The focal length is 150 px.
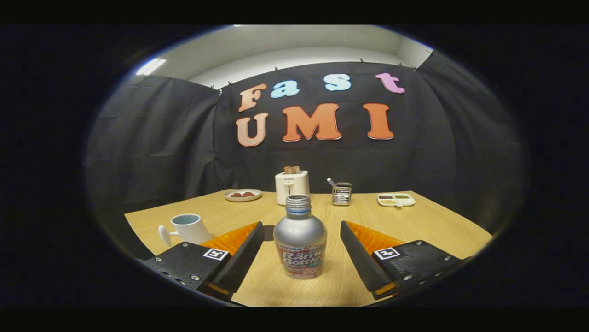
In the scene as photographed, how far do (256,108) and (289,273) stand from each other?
121.1cm

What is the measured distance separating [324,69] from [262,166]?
0.977 metres

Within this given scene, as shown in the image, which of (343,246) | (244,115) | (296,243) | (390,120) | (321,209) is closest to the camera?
(296,243)

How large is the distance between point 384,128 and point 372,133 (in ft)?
0.307

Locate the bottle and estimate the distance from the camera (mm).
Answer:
(300,238), 170 mm

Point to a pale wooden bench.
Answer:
[428, 226]

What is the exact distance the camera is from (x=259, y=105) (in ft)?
3.478

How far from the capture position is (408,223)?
33.5cm

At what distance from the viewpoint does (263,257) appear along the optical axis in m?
0.259

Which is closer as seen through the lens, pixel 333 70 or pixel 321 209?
pixel 321 209

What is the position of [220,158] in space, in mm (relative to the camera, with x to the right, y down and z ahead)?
(-648, -130, 1131)

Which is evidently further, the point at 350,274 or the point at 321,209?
the point at 321,209

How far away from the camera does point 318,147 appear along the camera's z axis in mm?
964

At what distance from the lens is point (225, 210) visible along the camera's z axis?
23.23 inches

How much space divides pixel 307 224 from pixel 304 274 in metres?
0.106

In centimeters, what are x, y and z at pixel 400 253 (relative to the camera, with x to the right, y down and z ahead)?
(6.5, 6.0, 6.5)

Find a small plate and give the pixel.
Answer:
(242, 194)

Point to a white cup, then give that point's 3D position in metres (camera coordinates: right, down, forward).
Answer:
(186, 229), at (-0.240, 0.141, 0.231)

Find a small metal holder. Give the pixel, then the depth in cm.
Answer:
[341,193], 58.2 cm

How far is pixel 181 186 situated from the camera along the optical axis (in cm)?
81.8

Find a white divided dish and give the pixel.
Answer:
(396, 199)

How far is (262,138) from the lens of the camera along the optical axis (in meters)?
1.081

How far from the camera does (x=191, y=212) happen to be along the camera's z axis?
0.512m
